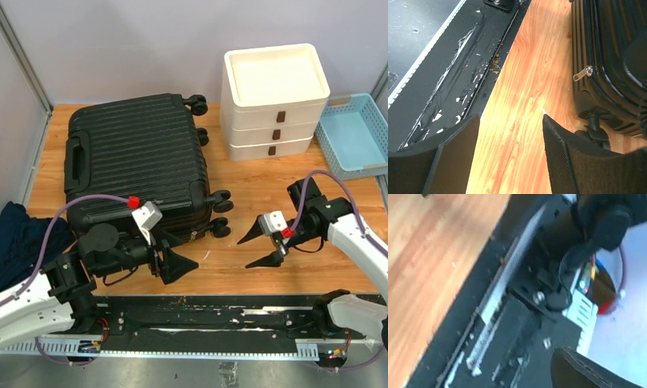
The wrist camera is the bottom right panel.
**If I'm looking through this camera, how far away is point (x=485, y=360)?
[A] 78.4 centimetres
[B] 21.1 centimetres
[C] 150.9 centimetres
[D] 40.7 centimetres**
[D] 40.7 centimetres

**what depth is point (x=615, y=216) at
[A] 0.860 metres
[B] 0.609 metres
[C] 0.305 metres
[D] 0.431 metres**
[D] 0.431 metres

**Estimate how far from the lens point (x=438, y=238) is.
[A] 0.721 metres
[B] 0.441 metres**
[B] 0.441 metres

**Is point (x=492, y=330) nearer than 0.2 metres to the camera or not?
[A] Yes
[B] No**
[B] No

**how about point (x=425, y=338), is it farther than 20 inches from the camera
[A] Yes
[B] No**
[B] No

